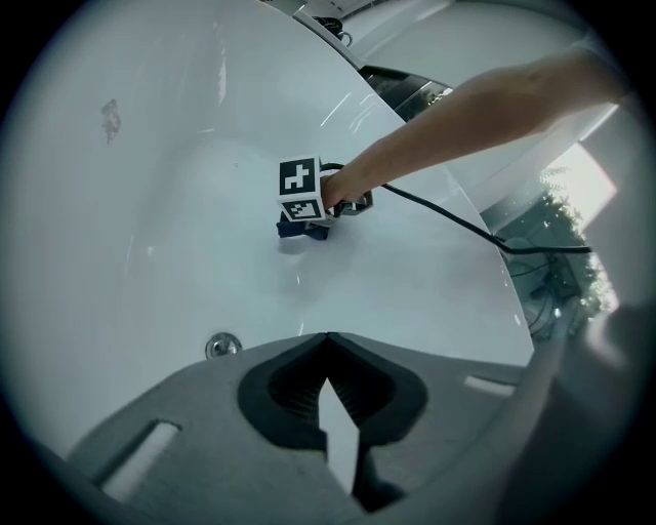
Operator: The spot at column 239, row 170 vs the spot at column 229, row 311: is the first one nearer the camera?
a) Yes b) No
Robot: b
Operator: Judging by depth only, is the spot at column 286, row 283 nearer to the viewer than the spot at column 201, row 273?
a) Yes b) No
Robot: b
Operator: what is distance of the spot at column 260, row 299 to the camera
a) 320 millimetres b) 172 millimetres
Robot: a
